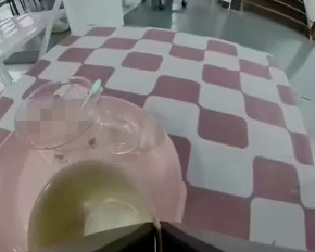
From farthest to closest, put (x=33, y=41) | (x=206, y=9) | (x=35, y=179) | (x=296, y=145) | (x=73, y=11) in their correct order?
(x=206, y=9) → (x=33, y=41) → (x=73, y=11) → (x=296, y=145) → (x=35, y=179)

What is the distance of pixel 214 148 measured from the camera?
0.228 metres

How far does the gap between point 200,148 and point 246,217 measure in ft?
0.362

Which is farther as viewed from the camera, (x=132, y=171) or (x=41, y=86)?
(x=41, y=86)

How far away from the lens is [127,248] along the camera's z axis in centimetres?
6.9

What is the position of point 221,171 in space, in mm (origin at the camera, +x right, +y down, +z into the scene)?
(86, 60, 207)

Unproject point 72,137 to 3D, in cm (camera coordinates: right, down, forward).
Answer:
(-12.0, 1.5, 21.5)

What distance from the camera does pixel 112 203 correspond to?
132 mm

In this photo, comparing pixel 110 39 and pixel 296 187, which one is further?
pixel 110 39

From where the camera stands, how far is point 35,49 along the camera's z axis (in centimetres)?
113.4

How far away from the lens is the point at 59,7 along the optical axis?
68.3cm

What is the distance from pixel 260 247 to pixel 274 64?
48.2 cm

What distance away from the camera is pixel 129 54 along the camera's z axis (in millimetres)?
368

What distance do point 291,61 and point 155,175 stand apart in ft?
6.218

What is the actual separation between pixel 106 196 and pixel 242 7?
2881 millimetres

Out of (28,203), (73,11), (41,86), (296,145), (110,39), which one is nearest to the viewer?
(28,203)

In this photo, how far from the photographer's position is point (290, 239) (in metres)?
0.150

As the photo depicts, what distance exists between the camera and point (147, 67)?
0.337 m

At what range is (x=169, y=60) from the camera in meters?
0.360

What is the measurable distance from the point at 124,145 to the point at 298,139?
11.82 inches

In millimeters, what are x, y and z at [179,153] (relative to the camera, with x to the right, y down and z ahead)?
(31, 38, 221)

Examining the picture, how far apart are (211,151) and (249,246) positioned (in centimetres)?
16.6

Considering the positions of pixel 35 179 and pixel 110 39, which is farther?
pixel 110 39
